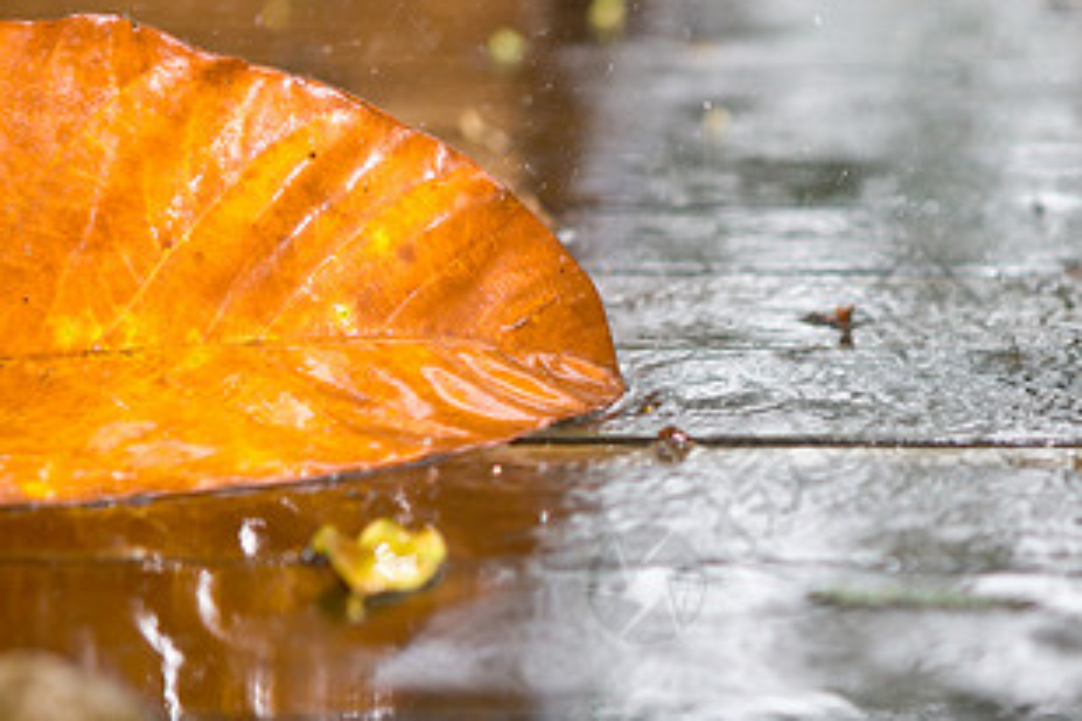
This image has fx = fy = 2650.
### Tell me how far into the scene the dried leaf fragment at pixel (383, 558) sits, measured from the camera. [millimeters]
Roughly 498 millimeters

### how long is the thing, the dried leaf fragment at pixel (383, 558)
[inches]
Roughly 1.0 inches

